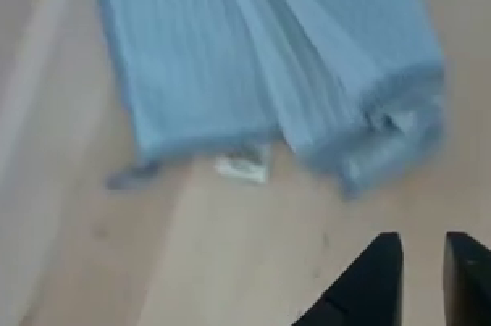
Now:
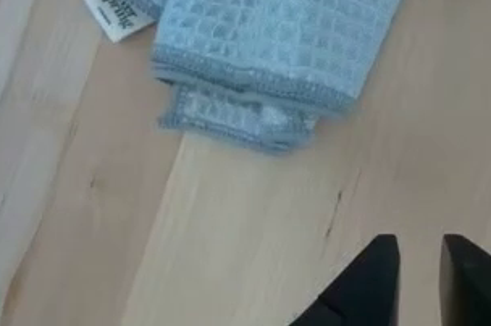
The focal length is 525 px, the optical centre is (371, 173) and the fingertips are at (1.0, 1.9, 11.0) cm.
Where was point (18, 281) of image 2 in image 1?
out of view
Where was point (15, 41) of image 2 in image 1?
[29, 101]
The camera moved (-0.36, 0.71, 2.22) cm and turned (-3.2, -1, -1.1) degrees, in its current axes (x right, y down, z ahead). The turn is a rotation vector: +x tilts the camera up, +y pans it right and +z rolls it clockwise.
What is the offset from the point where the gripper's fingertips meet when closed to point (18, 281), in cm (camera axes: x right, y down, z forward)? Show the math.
Same point in image 1: out of view, so can't triangulate
Depth ≈ 23.1 cm
Right of the camera ≈ -15.7 cm
Down from the camera ≈ 4.8 cm
From the fingertips = (right, down, depth) - fingertips = (-15.7, 4.8, 23.1) - (1.0, 1.9, 11.0) = (-16.7, 2.9, 12.1) cm
If I closed now, would that point be between the fingertips? no
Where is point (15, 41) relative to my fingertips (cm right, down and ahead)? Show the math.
Same point in image 1: (29, 101)
Lens distortion: small
Without the rotation = (29, 101) rotated by (3.2, 1, 1.1) degrees = (40, 65)
Parallax in x = 40 - 15 = 25 px
Pixels from centre = 40 - 371 = -331 px
Depth = (focal length * move right - pixels from centre * move ahead) / parallax = (525 * (-0.36) - (-331) * 2.22) / 25 = (-189 - (-734.82)) / 25 = 545.82 / 25 = 21.8 cm
Right of the camera ≈ -15.0 cm
Down from the camera ≈ -5.6 cm
From the fingertips = (right, down, depth) - fingertips = (-15.0, -5.6, 21.8) - (1.0, 1.9, 11.0) = (-16.0, -7.5, 10.8) cm
If I closed now, would that point be between the fingertips? no
